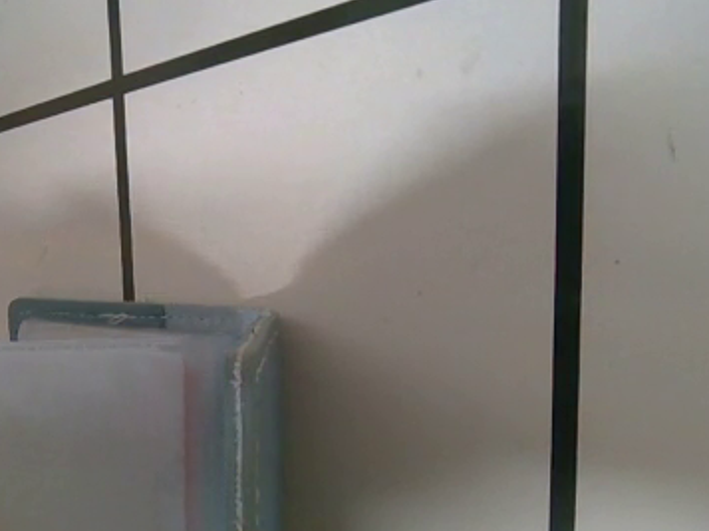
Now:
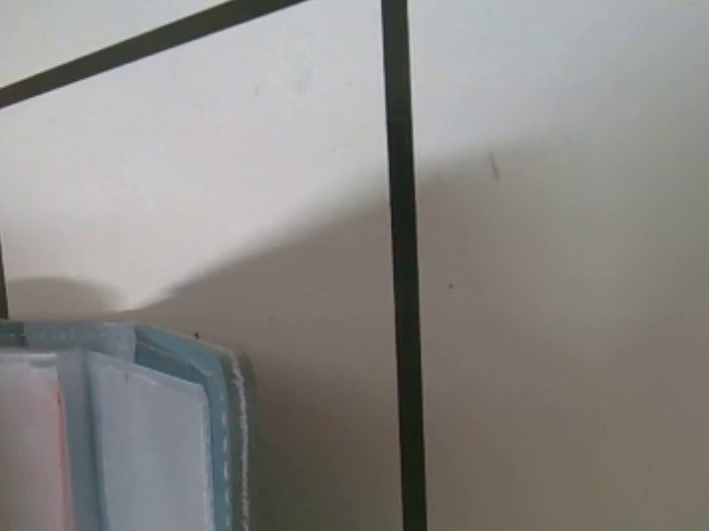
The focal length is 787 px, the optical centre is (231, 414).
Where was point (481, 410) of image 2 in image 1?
[643, 384]
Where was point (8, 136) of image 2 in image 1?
[146, 116]
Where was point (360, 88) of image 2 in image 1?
[532, 71]
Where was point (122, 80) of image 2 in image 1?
[273, 62]
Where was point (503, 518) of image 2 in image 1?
[659, 490]
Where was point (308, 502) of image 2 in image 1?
[448, 473]
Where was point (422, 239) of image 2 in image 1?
[589, 217]
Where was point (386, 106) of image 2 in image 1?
[558, 88]
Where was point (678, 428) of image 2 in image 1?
out of view
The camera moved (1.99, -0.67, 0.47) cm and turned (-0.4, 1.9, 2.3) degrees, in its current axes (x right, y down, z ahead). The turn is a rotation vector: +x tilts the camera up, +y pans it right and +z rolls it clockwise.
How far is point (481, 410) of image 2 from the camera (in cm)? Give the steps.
Match in image 1: (643, 384)
Lens distortion: small
Corrected for the turn = (643, 384) rotated by (0.4, -1.9, -2.3) degrees = (609, 363)
Disparity in x = 609 - 481 = 128 px
Pixels from centre = 609 - 231 = 378 px
Depth = (focal length · move right - pixels from centre · move ahead) / disparity = (787 · 1.99 - 378 · 0.47) / 128 = (1566.13 - 177.66) / 128 = 1388.47 / 128 = 10.8 cm
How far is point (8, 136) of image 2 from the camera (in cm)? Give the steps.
Match in image 1: (146, 116)
Lens distortion: small
Corrected for the turn = (146, 116) rotated by (0.4, -1.9, -2.3) degrees = (107, 113)
Disparity in x = 107 - 8 = 99 px
Pixels from centre = 107 - 231 = -124 px
Depth = (focal length · move right - pixels from centre · move ahead) / disparity = (787 · 1.99 - (-124) · 0.47) / 99 = (1566.13 - (-58.28)) / 99 = 1624.41 / 99 = 16.4 cm
